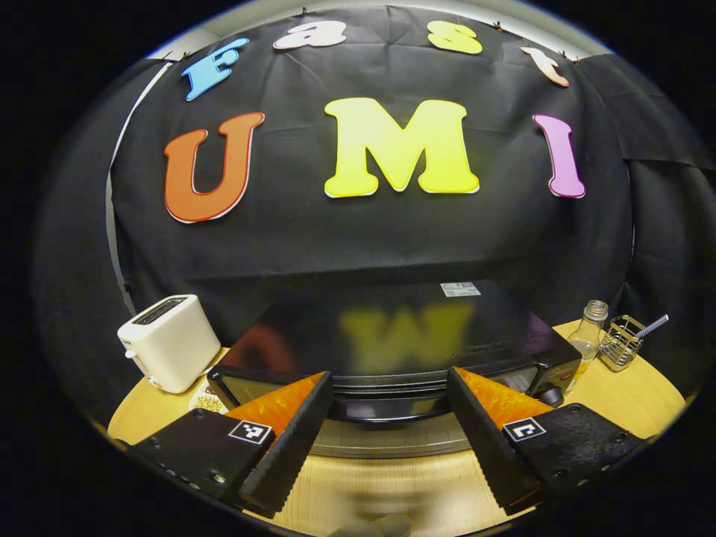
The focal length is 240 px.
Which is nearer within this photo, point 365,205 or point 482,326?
point 482,326

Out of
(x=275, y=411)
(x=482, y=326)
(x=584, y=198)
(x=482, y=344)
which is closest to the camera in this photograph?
(x=275, y=411)

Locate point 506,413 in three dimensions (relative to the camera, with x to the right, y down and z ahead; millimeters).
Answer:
(62, 73, 70)

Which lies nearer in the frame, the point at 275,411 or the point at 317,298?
the point at 275,411

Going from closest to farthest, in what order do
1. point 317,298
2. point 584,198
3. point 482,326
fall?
1. point 482,326
2. point 317,298
3. point 584,198

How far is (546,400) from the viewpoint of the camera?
12.3cm

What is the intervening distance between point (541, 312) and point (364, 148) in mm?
641

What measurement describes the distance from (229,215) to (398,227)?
0.365 m

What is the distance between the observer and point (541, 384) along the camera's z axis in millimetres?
122

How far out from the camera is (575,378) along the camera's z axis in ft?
0.629

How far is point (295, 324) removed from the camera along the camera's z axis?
0.761 feet

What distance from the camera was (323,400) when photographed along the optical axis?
11.7 cm

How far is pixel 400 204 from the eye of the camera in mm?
449

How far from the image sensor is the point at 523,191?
0.424 m

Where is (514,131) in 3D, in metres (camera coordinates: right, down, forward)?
(0.364, -0.390, 0.393)

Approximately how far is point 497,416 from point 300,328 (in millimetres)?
190

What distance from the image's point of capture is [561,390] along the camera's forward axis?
128 millimetres

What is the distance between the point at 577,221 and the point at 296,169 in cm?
71.9

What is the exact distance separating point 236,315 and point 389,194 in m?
0.452

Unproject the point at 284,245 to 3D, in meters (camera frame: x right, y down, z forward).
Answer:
(-0.150, -0.052, 0.468)

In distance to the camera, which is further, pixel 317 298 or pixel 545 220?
pixel 545 220

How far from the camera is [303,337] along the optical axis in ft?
0.673

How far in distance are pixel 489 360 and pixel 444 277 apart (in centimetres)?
34.7
